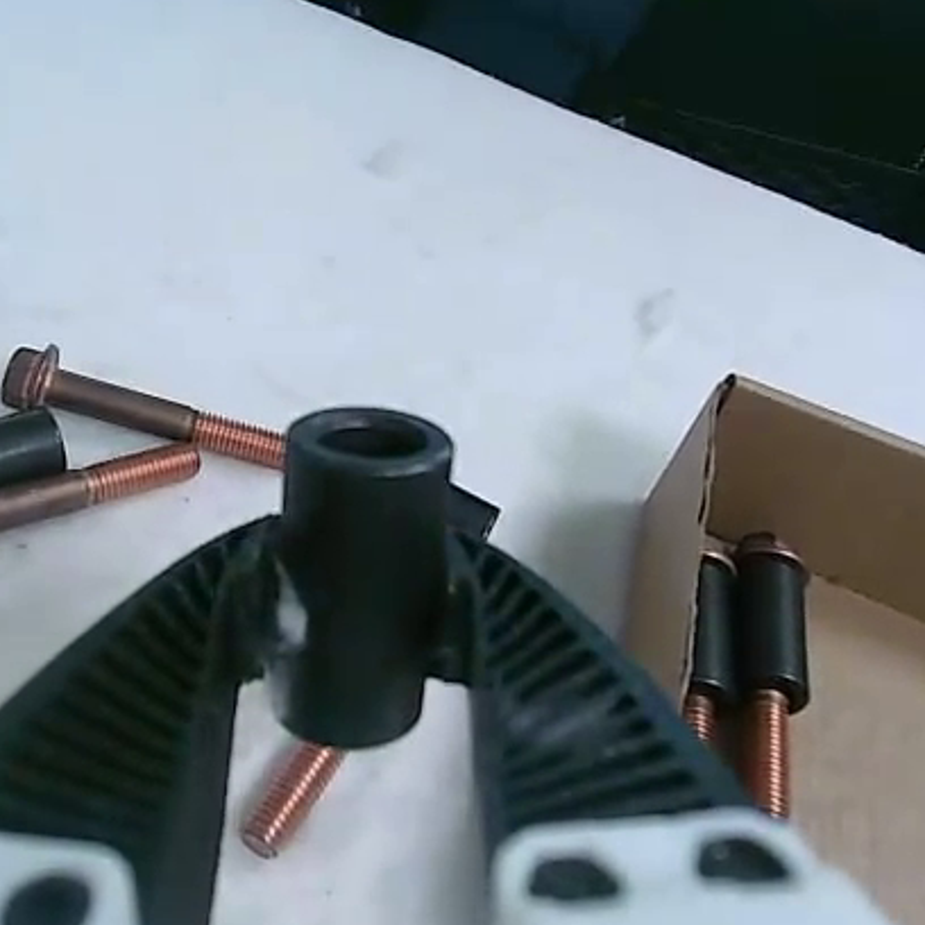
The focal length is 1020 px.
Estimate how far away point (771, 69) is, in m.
0.630
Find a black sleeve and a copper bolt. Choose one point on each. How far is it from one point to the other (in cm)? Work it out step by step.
Black sleeve: at (368, 511), depth: about 11.6 cm
Copper bolt: at (293, 796), depth: about 20.1 cm
Offset in the image plane: about 6.7 cm
Depth offset = 20.1 - 11.6 = 8.5 cm
Distance = sqrt(offset in the image plane^2 + depth offset^2) = sqrt(6.7^2 + 8.5^2) = 10.8 cm
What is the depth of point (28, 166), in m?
0.324
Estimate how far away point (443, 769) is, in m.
0.218
